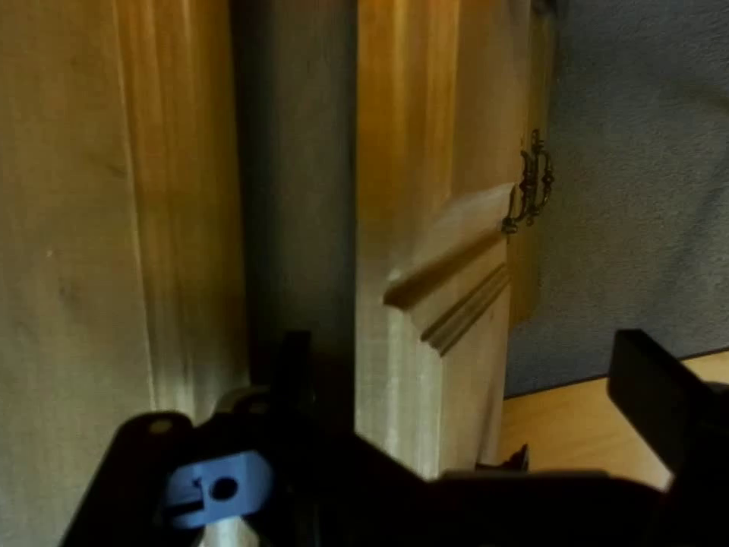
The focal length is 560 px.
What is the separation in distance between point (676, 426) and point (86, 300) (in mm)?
145

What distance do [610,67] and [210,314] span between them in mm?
756

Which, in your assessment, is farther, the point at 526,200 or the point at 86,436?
the point at 526,200

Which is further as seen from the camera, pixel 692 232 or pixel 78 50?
pixel 692 232

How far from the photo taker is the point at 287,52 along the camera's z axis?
140 millimetres

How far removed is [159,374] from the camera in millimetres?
138

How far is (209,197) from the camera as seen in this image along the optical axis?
134mm

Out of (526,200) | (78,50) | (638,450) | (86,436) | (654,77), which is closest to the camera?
(78,50)

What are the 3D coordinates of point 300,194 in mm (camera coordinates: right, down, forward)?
(-17, -21, 148)

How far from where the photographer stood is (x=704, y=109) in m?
0.712

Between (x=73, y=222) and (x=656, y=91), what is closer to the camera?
(x=73, y=222)

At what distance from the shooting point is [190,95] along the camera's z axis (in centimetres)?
12.8

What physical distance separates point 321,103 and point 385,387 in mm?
78

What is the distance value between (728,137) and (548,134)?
21.6 centimetres

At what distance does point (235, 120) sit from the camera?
141mm

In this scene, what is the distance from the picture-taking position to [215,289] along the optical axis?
13.9 cm

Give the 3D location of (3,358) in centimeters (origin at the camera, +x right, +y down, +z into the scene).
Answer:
(-10.5, 2.5, 16.1)

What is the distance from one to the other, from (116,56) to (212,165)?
0.031 meters

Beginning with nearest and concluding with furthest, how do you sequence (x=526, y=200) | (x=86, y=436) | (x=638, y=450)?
(x=86, y=436) → (x=638, y=450) → (x=526, y=200)

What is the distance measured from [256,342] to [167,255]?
0.132 feet

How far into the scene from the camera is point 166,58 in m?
0.125

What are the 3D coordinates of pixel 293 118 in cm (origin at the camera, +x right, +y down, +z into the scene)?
(-1.8, -4.0, 14.3)

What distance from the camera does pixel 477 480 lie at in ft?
0.317
